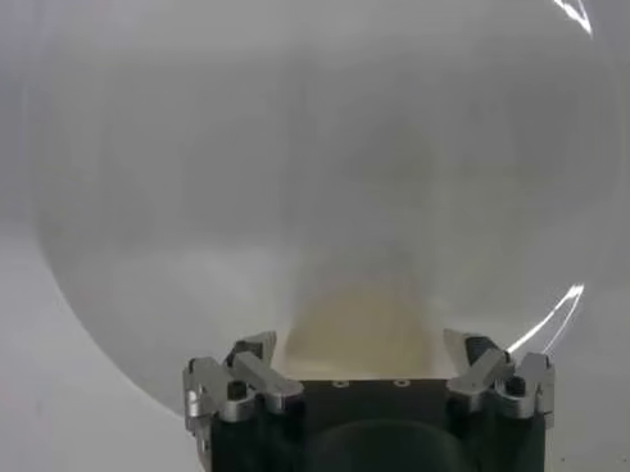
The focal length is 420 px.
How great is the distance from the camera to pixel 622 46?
0.236 metres

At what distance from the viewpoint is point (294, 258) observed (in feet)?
0.786

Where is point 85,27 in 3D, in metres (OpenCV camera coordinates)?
(-0.114, -0.103, 0.218)

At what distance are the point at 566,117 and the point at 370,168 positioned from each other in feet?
0.379

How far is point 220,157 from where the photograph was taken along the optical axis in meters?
0.234

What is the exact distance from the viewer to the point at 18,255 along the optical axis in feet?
0.805

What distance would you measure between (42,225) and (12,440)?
12.9 cm

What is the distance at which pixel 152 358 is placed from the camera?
244 millimetres

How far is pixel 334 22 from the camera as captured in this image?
0.226 metres

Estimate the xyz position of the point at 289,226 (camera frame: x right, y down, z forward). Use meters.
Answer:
(-0.014, -0.005, 0.238)

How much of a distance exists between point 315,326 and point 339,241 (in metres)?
0.051

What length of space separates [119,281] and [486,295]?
0.208 metres

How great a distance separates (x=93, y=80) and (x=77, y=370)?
0.161 m

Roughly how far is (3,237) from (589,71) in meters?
0.340

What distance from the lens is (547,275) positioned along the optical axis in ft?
0.796

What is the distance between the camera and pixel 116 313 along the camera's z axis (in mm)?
241

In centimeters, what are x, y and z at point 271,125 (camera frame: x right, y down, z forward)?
(-2.3, -6.0, 23.2)

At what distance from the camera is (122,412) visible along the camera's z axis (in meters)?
0.251
